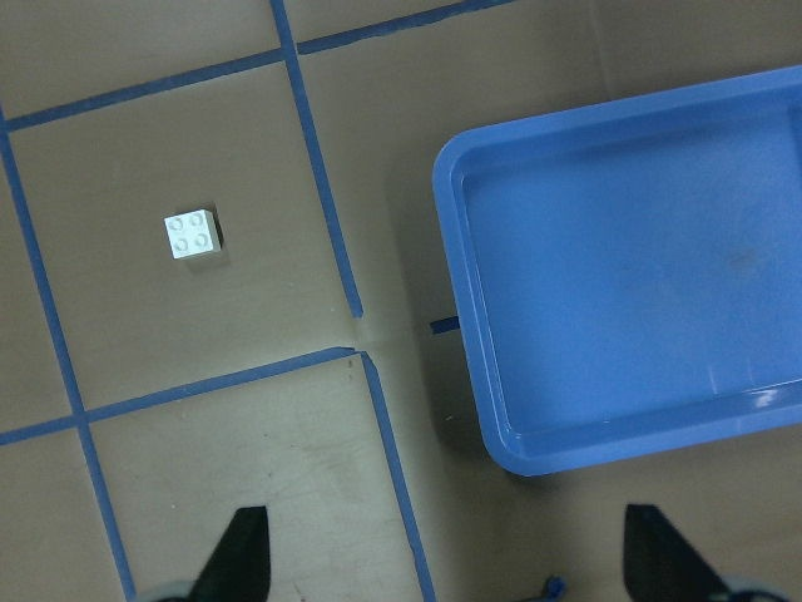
Shifting the gripper to the camera's right: is that moving closer to the block at [191, 231]? Return JSON.
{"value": "no"}
To find the tray at [622, 235] in a copy of this photo flipped top-to-bottom, should you look on the right or left? Return JSON.
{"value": "right"}
